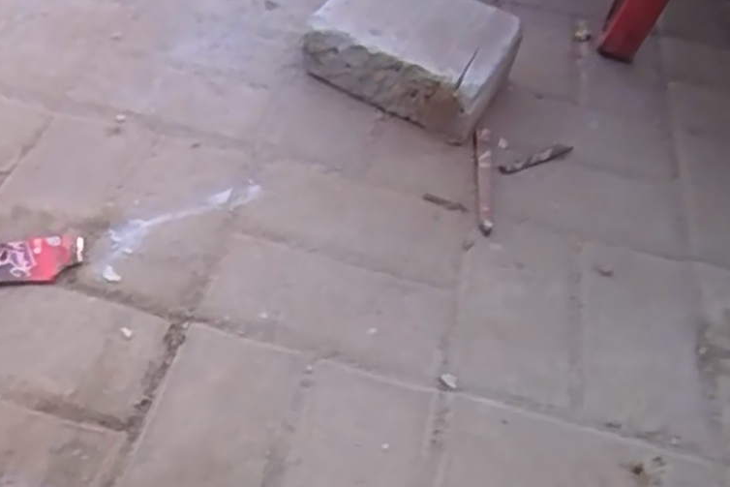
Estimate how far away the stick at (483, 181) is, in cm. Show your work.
Edge pixels: (482, 127), (486, 235)
Real size ≈ 10.7 cm
Size in the image = √((486 − 482)² + (235 − 127)²) = 108 px
Focal length ≈ 730 px
Distance from the camera = focal length × real size ÷ size in the image = 730 × 10.7 ÷ 108 = 72.3 cm
